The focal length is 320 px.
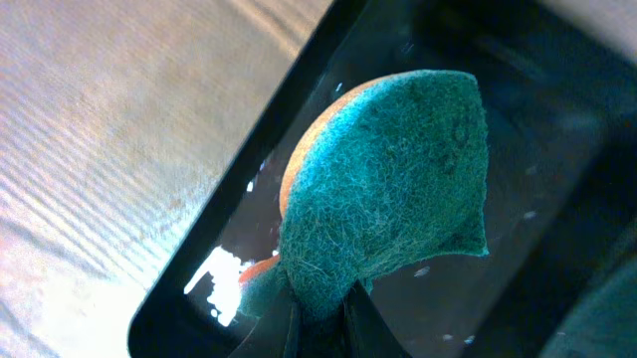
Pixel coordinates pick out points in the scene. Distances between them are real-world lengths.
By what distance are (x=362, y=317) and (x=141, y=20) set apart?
217 mm

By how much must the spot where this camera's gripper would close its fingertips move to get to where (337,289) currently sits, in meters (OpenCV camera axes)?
(0.005, -0.007, -0.017)

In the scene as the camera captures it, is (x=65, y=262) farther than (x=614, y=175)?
Yes

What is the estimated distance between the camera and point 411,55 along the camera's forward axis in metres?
0.195

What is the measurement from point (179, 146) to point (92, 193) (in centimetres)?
6.4

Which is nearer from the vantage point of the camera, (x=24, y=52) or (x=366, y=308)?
(x=366, y=308)

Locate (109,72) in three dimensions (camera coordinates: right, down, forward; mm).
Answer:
(-131, -67, 199)

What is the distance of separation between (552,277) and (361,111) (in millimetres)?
177

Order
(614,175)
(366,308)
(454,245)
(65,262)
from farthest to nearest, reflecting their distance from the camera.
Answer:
1. (65,262)
2. (614,175)
3. (454,245)
4. (366,308)

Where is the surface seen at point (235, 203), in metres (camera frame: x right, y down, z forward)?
(-0.052, 0.015, 0.198)

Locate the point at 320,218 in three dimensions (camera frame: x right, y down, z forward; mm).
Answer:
(0, 9, 76)

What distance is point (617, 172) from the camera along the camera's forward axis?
0.593 feet

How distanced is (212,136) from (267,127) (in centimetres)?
4.4

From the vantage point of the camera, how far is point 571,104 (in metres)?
0.193

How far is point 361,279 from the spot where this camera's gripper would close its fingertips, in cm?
1.7

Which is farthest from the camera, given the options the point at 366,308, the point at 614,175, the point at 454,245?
the point at 614,175

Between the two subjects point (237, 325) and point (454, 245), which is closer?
point (454, 245)

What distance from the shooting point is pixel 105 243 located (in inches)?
8.08

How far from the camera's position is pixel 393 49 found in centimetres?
19.5

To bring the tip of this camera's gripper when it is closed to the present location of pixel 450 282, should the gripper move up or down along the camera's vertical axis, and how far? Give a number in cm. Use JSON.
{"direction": "down", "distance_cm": 3.1}

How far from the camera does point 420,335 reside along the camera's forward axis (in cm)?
20.3

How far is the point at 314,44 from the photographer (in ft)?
0.554

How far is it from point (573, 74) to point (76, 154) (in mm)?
304

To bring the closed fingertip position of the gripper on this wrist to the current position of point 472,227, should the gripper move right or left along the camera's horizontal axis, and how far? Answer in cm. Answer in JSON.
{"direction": "right", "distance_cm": 5.2}

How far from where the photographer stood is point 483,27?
19.0cm

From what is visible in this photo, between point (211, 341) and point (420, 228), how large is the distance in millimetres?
173

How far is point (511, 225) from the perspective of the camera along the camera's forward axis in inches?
7.84
